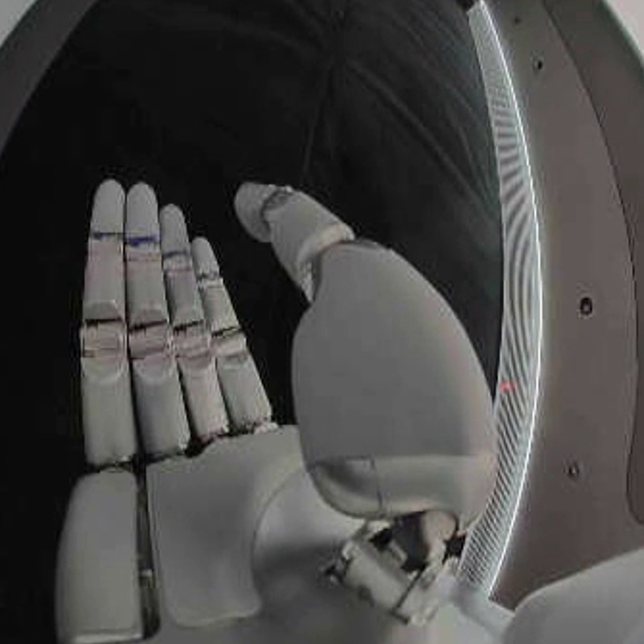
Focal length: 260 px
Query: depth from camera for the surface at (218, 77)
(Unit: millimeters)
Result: 559 mm
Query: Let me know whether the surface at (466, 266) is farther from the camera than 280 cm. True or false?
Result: False
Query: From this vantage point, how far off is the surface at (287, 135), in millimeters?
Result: 682 mm
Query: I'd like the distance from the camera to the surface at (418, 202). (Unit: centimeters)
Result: 98.3 cm
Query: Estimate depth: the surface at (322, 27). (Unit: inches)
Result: 28.9 in
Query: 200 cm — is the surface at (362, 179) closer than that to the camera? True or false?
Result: True
